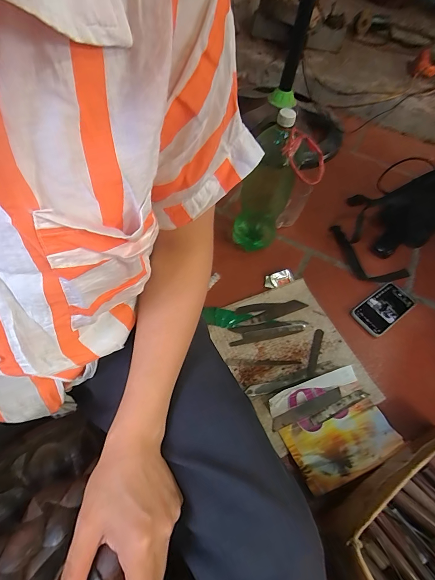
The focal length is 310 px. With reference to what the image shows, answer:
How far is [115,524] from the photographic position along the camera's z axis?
0.238 m

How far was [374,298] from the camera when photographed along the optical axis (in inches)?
28.42

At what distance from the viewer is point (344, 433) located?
1.787ft

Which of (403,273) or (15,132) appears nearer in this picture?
(15,132)

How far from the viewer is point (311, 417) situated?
0.569m

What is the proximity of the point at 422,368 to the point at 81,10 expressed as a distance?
72.1cm

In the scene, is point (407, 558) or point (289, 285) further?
point (289, 285)

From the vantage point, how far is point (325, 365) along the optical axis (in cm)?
62.8

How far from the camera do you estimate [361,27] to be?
1.306 m

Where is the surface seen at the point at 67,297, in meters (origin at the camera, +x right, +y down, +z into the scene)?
(-0.105, 0.005, 0.216)

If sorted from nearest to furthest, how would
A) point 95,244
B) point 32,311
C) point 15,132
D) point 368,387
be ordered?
point 15,132
point 95,244
point 32,311
point 368,387

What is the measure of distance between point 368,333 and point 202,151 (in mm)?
589

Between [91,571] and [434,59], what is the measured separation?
1.686 metres

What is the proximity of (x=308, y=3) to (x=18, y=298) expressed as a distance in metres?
0.953

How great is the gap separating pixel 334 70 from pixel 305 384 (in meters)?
1.159

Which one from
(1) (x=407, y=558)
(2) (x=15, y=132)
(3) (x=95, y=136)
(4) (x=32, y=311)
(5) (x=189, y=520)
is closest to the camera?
(2) (x=15, y=132)

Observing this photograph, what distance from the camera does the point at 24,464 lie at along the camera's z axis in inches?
12.26

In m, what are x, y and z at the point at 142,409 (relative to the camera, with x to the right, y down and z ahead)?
(-0.071, 0.113, 0.290)

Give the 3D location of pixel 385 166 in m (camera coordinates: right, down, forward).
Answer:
(0.501, -0.368, 0.920)

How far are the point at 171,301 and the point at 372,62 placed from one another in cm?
140.9

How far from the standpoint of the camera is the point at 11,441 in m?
0.320

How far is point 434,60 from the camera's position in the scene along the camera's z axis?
1.155 m
